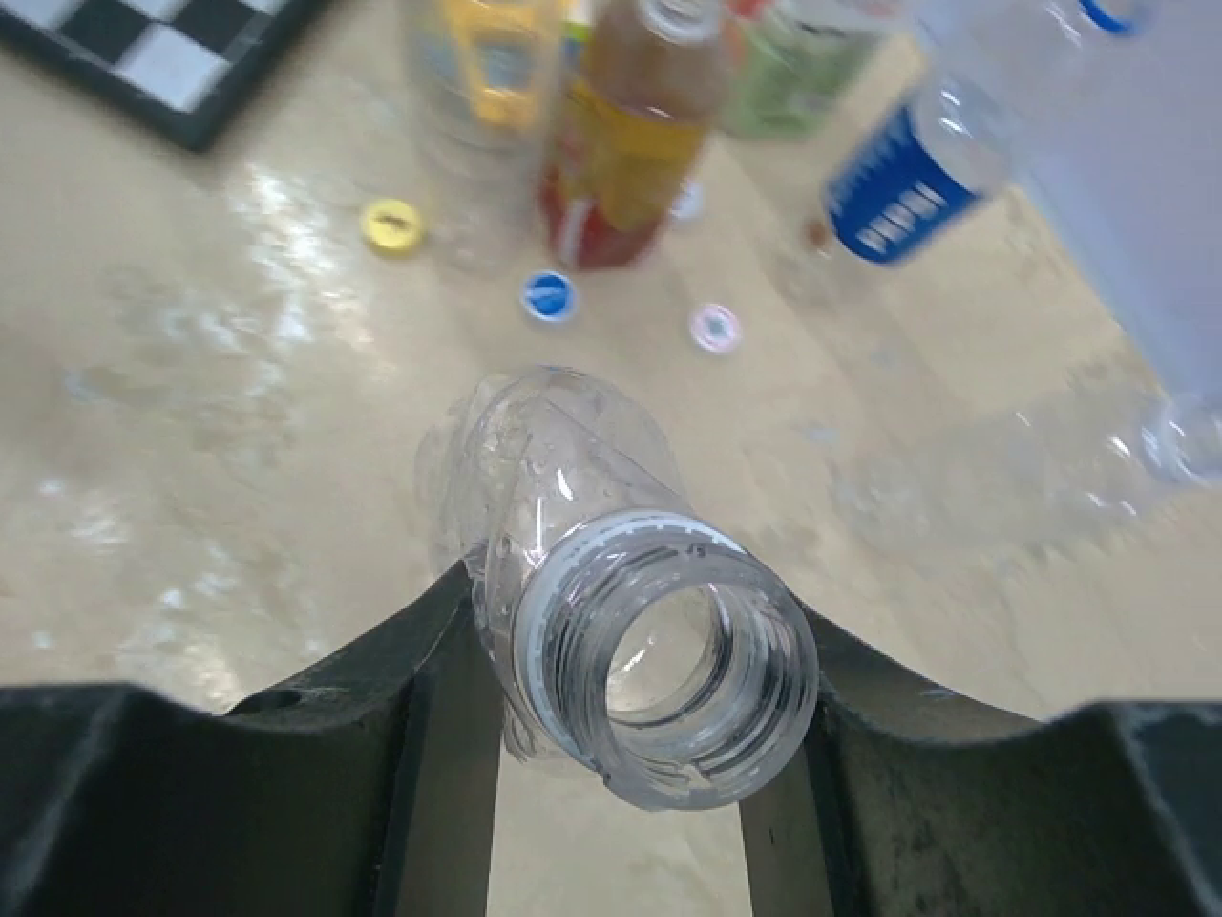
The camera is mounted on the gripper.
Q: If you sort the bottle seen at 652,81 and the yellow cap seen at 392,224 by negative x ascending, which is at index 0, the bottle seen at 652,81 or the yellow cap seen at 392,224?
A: The bottle.
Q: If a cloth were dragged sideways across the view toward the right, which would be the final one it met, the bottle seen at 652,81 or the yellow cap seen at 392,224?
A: The bottle.
